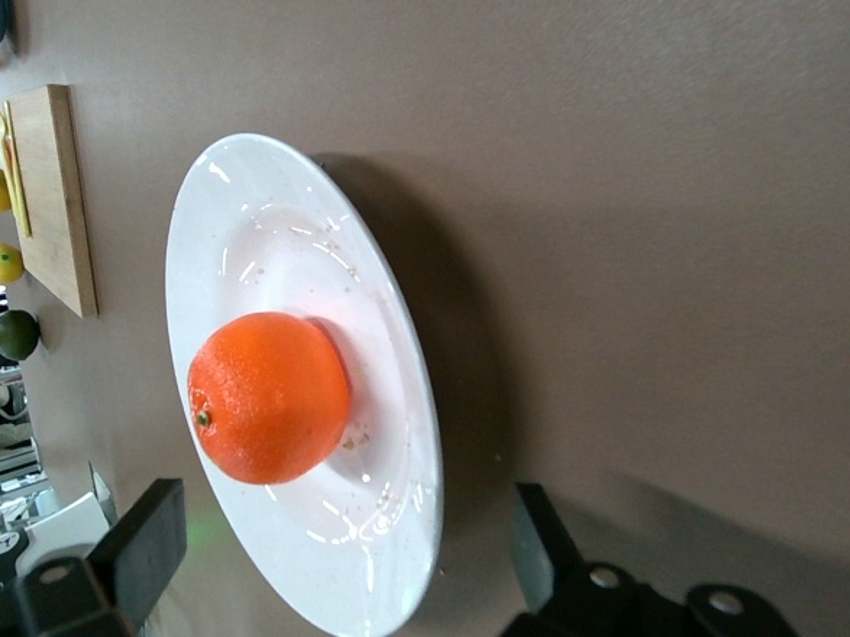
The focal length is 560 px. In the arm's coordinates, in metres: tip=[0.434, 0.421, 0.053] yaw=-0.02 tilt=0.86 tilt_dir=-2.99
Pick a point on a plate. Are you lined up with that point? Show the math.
Plate: pixel (271, 230)
Where the gripper would land if lowered straight down: (425, 459)
Gap right in the image ≈ -0.119 m
Gap up in the image ≈ 0.062 m
Image right, in the arm's axes = (cos(yaw), sin(yaw)) = (cos(-0.02), sin(-0.02)) = (1.000, -0.020)
Image up, in the arm's axes = (-sin(yaw), cos(yaw)) = (0.020, 1.000)
Move = gap right · image right + gap up · image up = -0.119 · (1.000, -0.020) + 0.062 · (0.020, 1.000) = (-0.118, 0.064) m
New position = tip + move = (0.434, 0.421) + (-0.118, 0.064) = (0.316, 0.485) m
Distance to move = √((-0.118)² + 0.064²) = 0.134 m
Lined up (within 0.02 m)? 0.134 ≥ 0.02, so no
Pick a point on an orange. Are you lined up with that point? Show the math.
Orange: pixel (267, 397)
Where the gripper would land if lowered straight down: (425, 459)
Gap right in the image ≈ -0.070 m
Gap up in the image ≈ 0.004 m
Image right, in the arm's axes = (cos(yaw), sin(yaw)) = (cos(-0.02), sin(-0.02)) = (1.000, -0.020)
Image up, in the arm's axes = (-sin(yaw), cos(yaw)) = (0.020, 1.000)
Move = gap right · image right + gap up · image up = -0.070 · (1.000, -0.020) + 0.004 · (0.020, 1.000) = (-0.070, 0.005) m
New position = tip + move = (0.434, 0.421) + (-0.070, 0.005) = (0.364, 0.426) m
Distance to move = √((-0.070)² + 0.005²) = 0.070 m
Lined up (within 0.02 m)? 0.070 ≥ 0.02, so no
